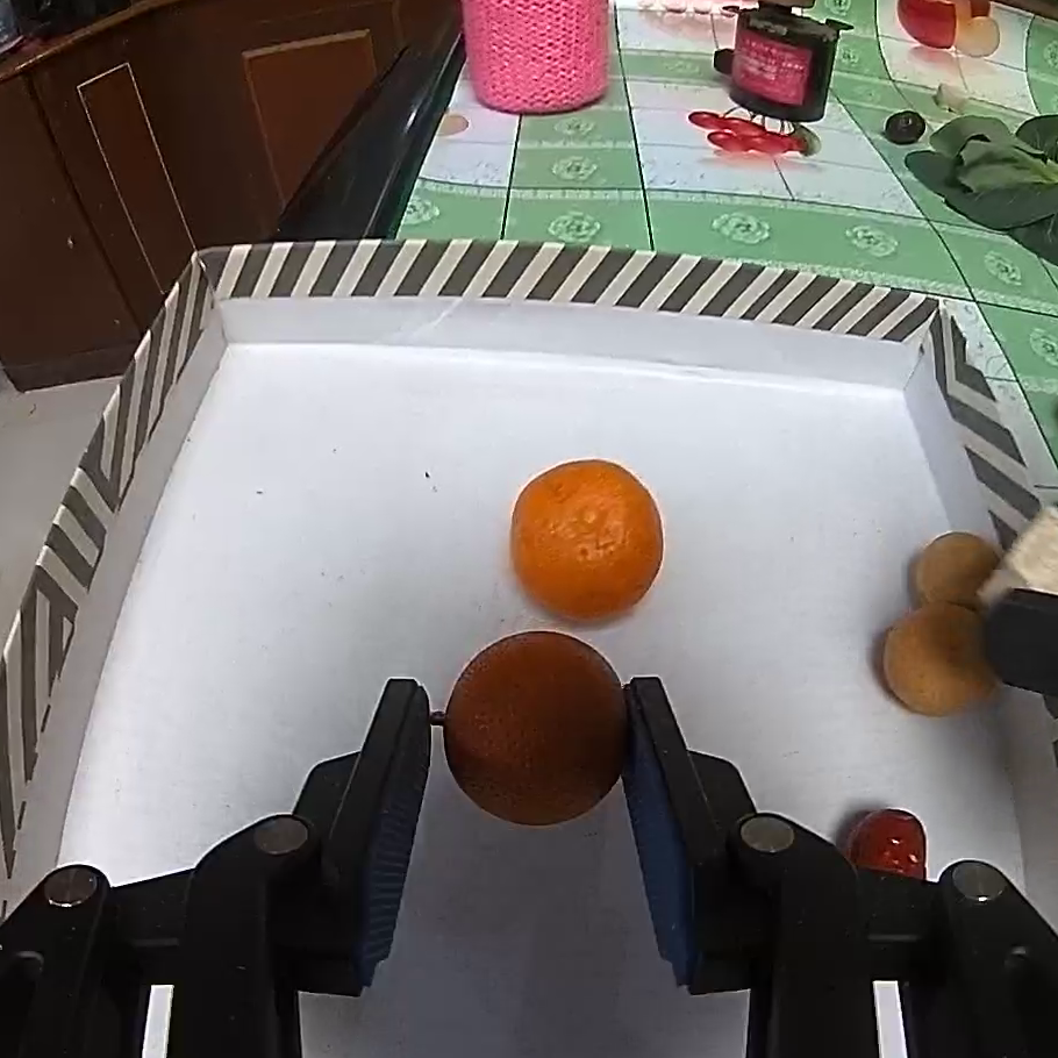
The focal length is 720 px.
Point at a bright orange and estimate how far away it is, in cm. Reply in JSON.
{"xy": [587, 538], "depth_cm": 14.1}
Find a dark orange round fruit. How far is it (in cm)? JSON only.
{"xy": [535, 726], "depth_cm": 10.1}
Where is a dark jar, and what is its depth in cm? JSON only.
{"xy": [777, 58], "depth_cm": 30.7}
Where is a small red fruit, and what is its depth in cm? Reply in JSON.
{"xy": [884, 838], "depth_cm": 11.8}
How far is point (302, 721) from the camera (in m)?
0.145
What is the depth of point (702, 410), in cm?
19.8
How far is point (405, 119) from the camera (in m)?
0.324
